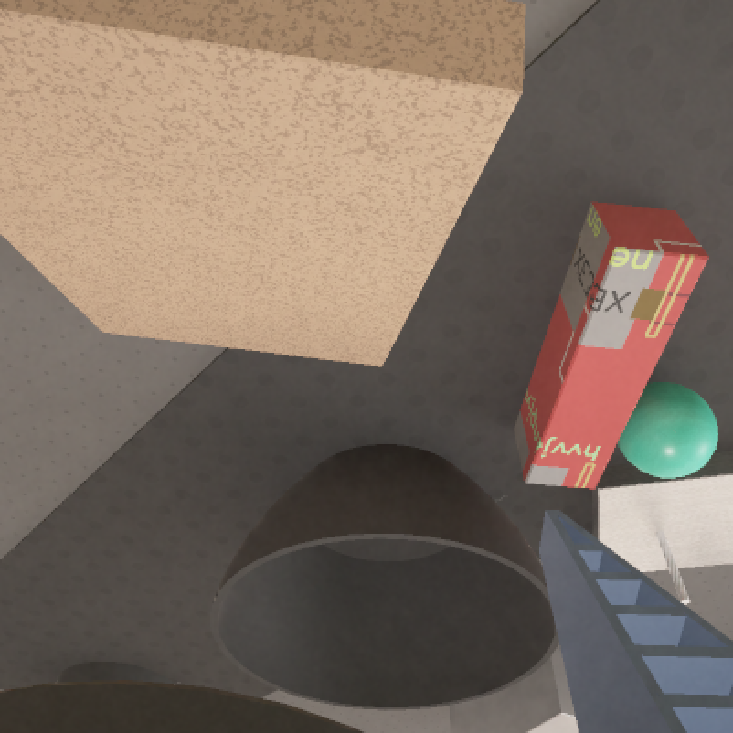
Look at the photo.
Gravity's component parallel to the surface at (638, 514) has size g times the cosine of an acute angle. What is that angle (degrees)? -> approximately 90 deg
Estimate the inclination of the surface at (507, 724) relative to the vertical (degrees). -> approximately 0 deg
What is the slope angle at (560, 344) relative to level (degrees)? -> approximately 90 deg
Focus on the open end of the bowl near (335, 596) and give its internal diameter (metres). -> approximately 0.15 m
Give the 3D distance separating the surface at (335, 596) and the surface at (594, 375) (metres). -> approximately 0.20 m
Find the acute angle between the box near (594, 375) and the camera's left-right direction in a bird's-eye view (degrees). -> approximately 85 deg
